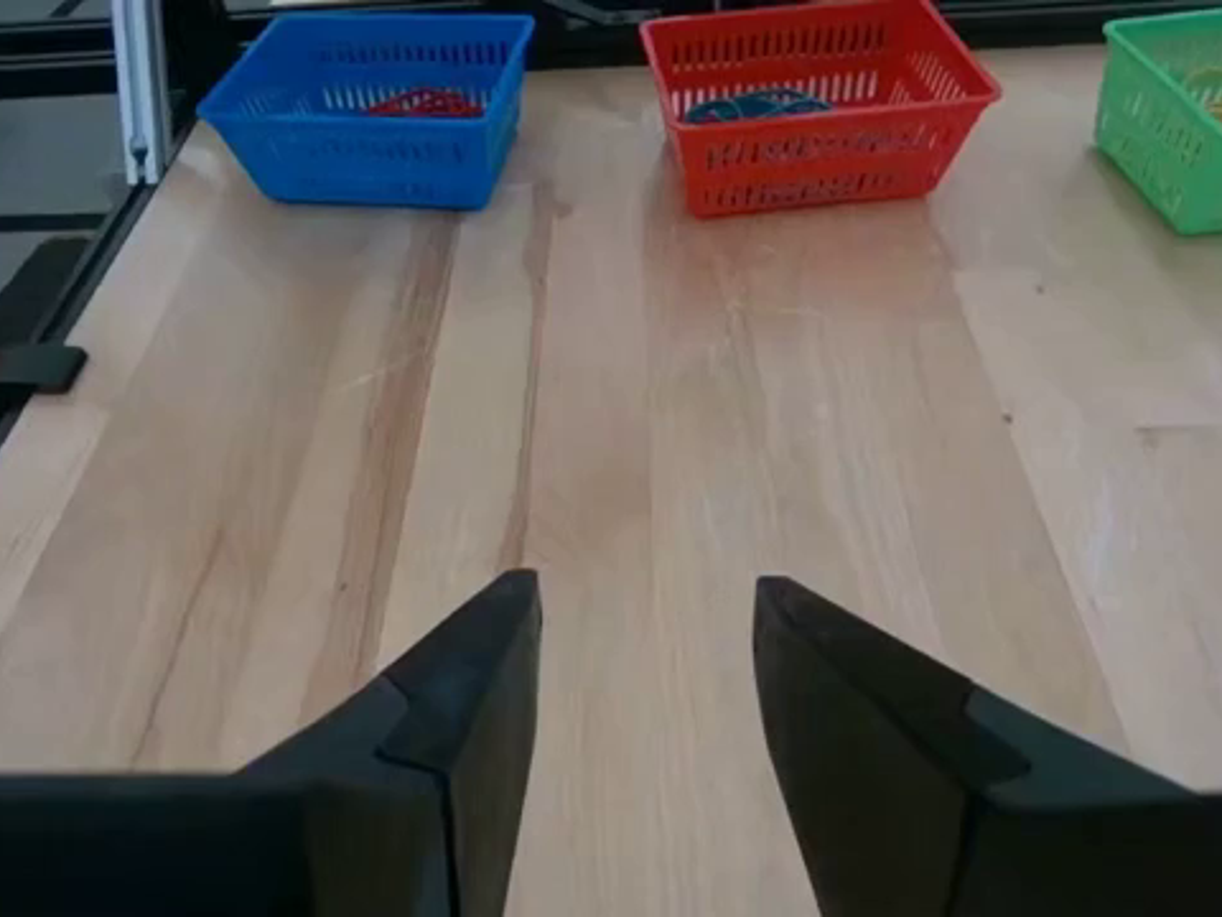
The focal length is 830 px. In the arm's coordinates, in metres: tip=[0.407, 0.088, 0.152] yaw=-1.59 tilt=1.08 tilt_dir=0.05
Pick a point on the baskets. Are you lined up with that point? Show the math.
Baskets: pixel (815, 159)
Spot straight below the gripper: (682, 901)
Error right in the picture ≈ 0.089 m
Error up in the picture ≈ 0.306 m
Picture right, in the arm's axes = (cos(yaw), sin(yaw)) = (cos(-1.59), sin(-1.59)) = (-0.019, -1.000)
Picture up, in the arm's axes = (-sin(yaw), cos(yaw)) = (1.000, -0.019)
Move = error right · picture right + error up · picture up = 0.089 · (-0.019, -1.000) + 0.306 · (1.000, -0.019) = (0.304, -0.095) m
Goal = tip + move = (0.407, 0.088) + (0.304, -0.095) = (0.711, -0.007) m
Distance to move = √(0.304² + (-0.095)²) = 0.318 m
Lined up (within 0.02 m)? 0.318 ≥ 0.02, so no
